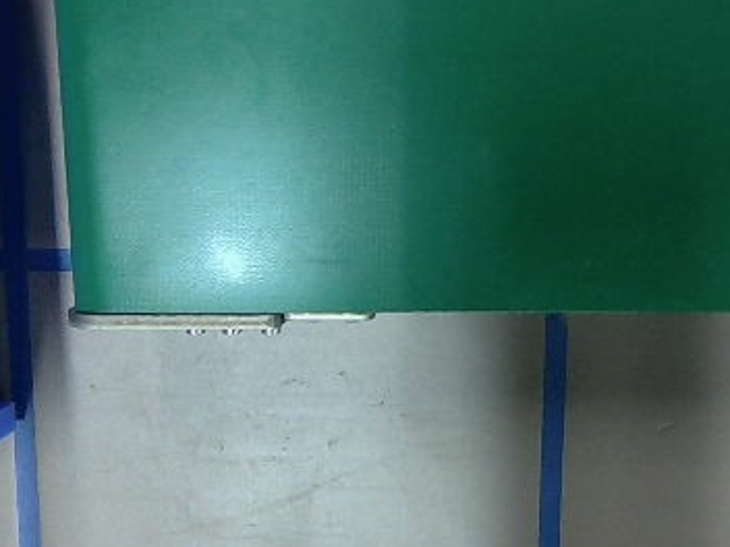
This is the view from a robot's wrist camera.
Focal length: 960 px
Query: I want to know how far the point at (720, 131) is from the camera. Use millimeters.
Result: Estimated at 337 mm.
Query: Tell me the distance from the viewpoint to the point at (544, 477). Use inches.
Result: Estimated at 17.3 in.
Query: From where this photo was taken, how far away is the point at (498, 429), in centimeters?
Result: It's roughly 43.7 cm from the lens.
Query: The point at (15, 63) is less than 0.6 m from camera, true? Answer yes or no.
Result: Yes.
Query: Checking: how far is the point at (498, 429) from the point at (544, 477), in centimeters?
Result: Around 3.1 cm, point to point.
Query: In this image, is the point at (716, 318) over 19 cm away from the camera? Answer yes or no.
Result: Yes.
